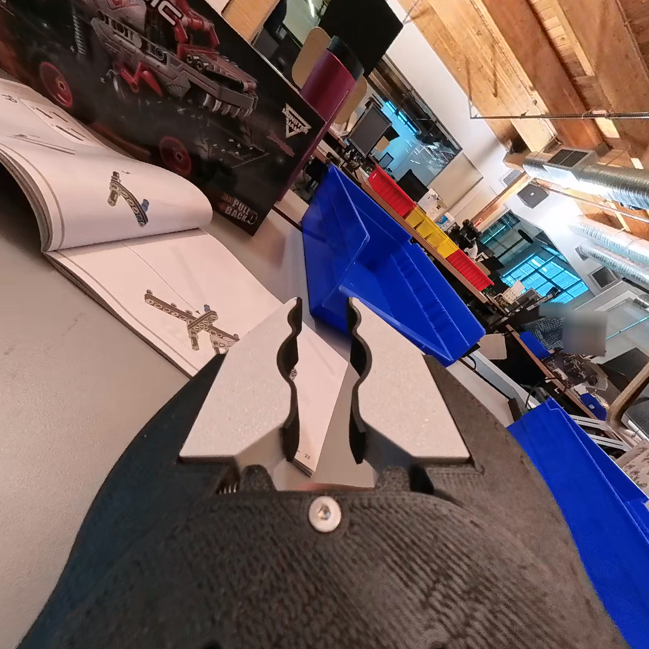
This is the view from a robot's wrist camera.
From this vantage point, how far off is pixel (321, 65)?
approx. 371 millimeters
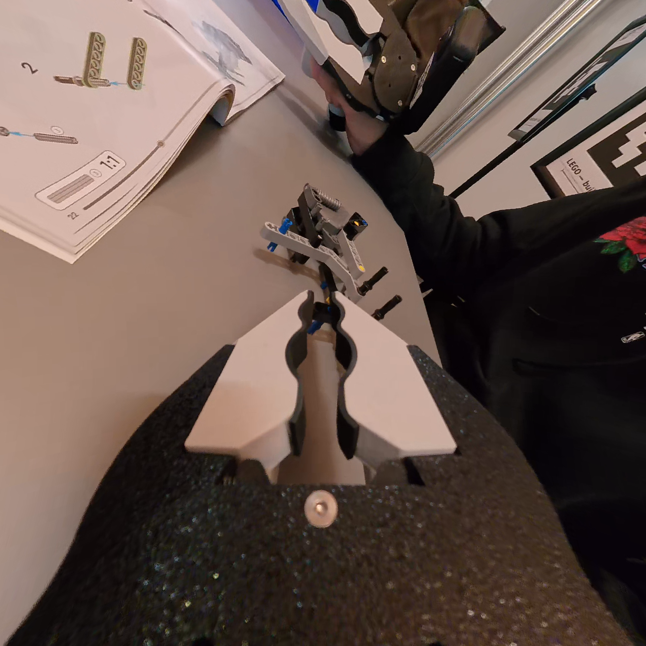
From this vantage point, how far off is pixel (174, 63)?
approx. 162 millimeters
